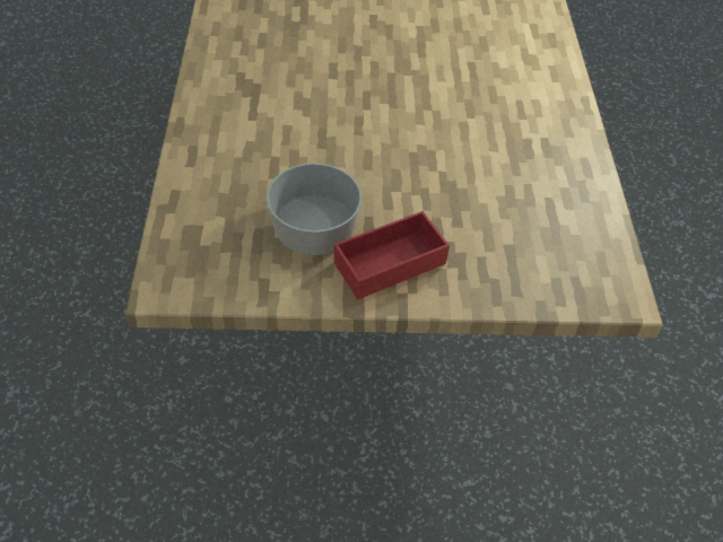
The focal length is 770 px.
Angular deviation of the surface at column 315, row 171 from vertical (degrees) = 7
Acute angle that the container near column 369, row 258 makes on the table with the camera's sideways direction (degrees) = 28
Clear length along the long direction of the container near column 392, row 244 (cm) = 12.2
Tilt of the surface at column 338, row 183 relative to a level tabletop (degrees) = 82
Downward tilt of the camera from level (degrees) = 52
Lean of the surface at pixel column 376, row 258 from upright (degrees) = 90
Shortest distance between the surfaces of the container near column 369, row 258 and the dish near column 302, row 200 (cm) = 1.1
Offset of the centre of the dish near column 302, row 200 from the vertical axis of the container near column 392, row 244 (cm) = 11.7
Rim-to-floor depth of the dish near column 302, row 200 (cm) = 5.0
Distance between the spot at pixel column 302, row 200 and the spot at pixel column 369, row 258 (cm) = 13.4
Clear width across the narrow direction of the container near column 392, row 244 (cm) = 5.9
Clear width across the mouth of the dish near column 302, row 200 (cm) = 11.5
